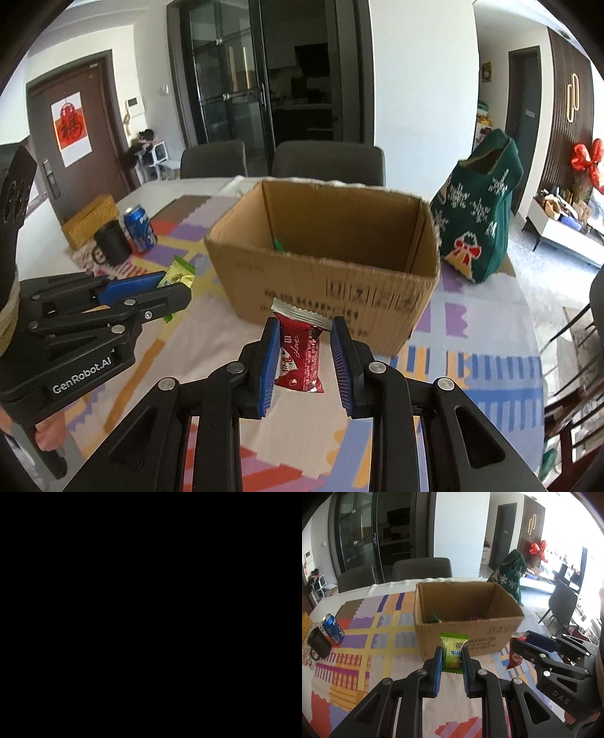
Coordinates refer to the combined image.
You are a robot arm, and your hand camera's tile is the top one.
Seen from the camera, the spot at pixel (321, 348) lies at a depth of 28.5 cm.
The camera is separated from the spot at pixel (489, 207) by 26.5 cm.
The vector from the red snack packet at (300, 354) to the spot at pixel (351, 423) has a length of 17.2 cm.
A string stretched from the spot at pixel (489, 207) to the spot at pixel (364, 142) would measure 115.1 cm.
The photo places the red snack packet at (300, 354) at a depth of 11.2 cm.
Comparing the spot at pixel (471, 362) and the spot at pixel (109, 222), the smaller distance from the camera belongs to the spot at pixel (471, 362).
